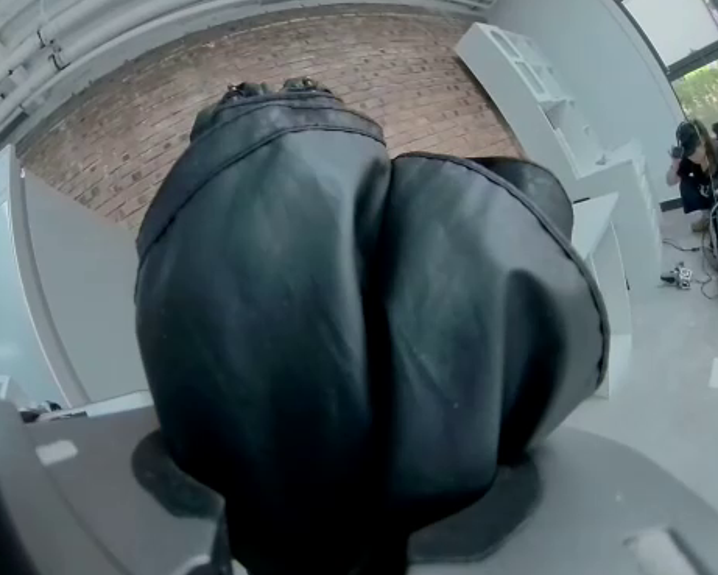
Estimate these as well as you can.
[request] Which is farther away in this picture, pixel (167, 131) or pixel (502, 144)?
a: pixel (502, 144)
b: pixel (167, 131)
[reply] a: pixel (502, 144)
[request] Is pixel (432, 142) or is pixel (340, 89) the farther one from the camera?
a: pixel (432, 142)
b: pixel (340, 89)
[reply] a: pixel (432, 142)
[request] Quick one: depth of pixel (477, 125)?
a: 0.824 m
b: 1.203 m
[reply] b: 1.203 m
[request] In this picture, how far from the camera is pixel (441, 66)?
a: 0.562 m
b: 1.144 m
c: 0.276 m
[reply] b: 1.144 m
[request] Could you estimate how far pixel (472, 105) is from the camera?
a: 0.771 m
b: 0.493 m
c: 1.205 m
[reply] c: 1.205 m
